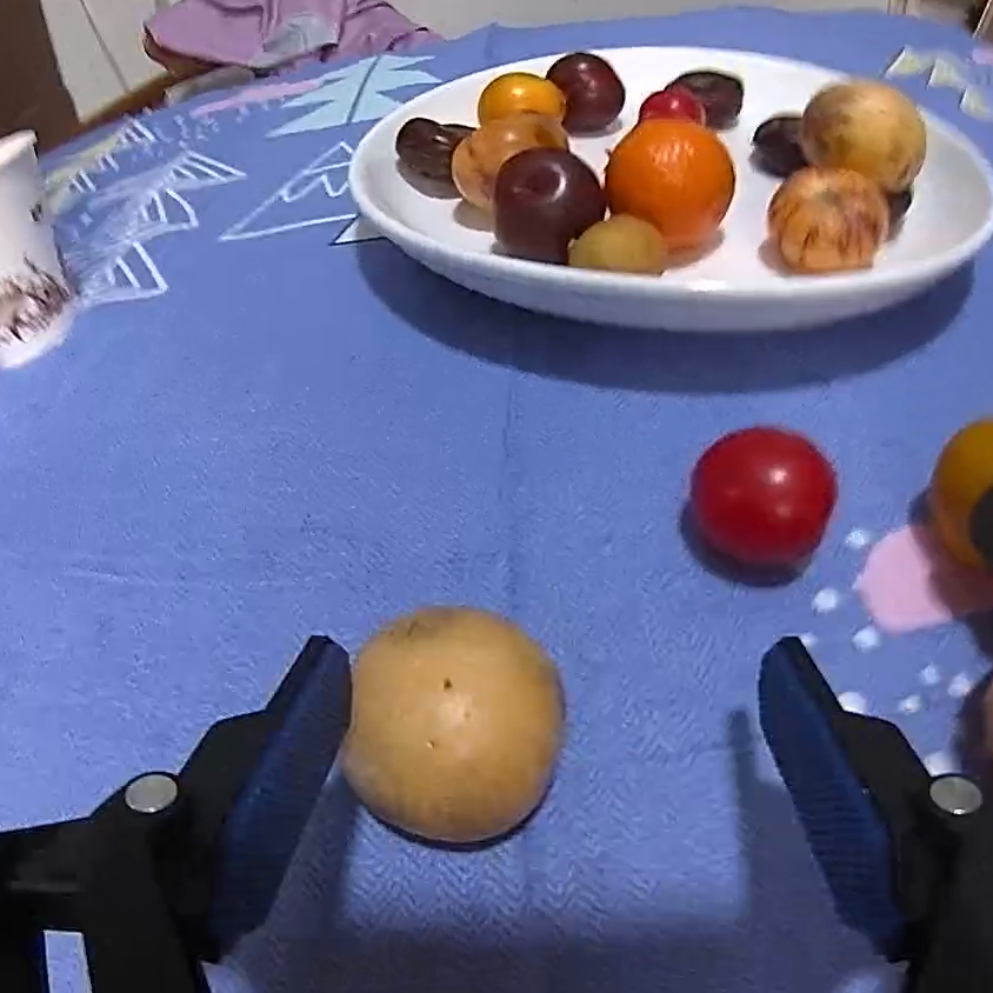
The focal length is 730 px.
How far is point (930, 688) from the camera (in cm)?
13.9
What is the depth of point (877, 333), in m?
0.221
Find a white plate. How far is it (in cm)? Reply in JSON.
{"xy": [726, 291], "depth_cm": 17.4}
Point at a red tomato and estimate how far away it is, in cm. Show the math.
Location: (765, 487)
Edge pixels: (693, 471), (828, 521)
Span in pixels = √((828 − 693)² + (521 − 471)²) = 144 px
Real span ≈ 3.2 cm
Distance from the camera = focal length × real span ÷ span in pixels = 730 × 3.2 ÷ 144 = 16.2 cm
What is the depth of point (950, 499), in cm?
14.8
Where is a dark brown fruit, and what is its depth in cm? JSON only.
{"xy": [595, 94], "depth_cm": 30.8}
